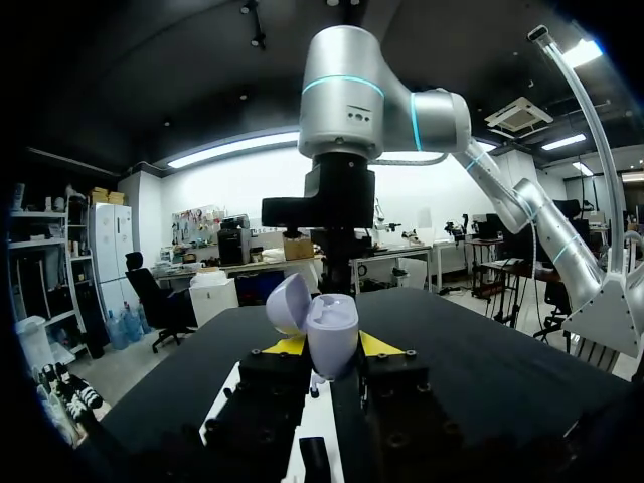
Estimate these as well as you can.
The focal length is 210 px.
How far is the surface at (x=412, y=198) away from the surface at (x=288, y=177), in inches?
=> about 77.1 inches
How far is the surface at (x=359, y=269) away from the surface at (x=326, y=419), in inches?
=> about 110.8 inches
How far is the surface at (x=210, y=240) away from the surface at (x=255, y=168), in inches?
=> about 52.8 inches
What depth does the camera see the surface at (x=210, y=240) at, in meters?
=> about 2.920 meters
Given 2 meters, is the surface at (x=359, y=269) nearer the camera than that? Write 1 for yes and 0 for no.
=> 0
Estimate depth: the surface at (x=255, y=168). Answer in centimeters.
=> about 300.1 centimeters
